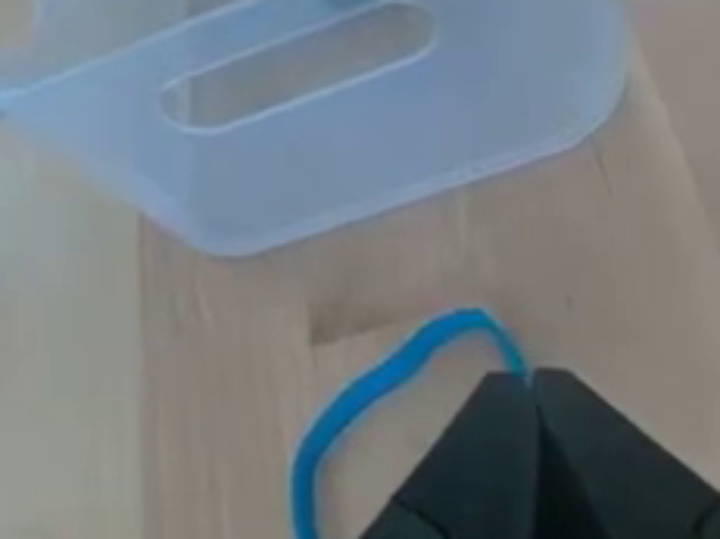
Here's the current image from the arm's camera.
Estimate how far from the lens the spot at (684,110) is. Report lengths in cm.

23.0 cm

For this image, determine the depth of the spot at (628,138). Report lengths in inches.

9.1 in

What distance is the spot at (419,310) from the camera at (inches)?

9.2 in

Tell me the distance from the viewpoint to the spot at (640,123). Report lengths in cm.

23.4 cm

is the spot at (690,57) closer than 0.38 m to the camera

yes

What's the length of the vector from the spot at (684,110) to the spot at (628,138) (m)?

0.014 m

